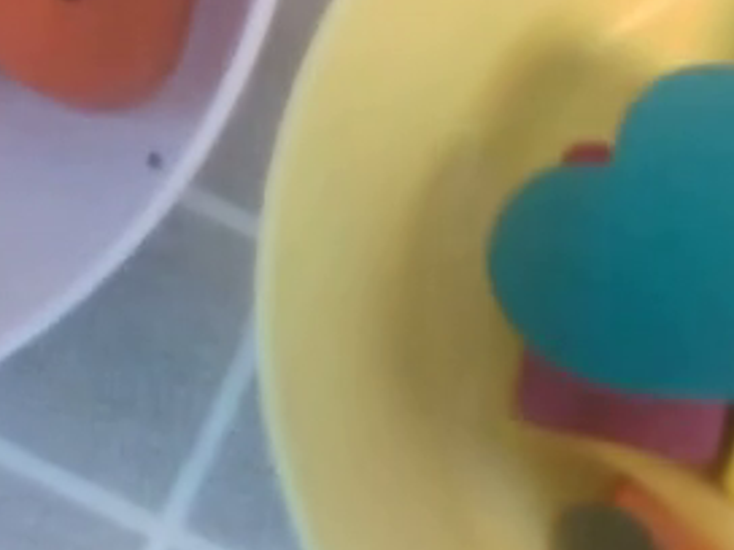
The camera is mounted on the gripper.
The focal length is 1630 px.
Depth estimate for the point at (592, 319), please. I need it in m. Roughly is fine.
About 0.17 metres from the camera.

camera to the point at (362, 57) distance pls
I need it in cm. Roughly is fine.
It's 16 centimetres away.

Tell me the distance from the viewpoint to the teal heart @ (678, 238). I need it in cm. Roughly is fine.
I'd say 17 centimetres.

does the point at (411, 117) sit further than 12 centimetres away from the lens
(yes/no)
Yes

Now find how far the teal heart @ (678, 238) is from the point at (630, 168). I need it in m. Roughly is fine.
Close to 0.01 metres.

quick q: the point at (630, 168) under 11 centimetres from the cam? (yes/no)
No

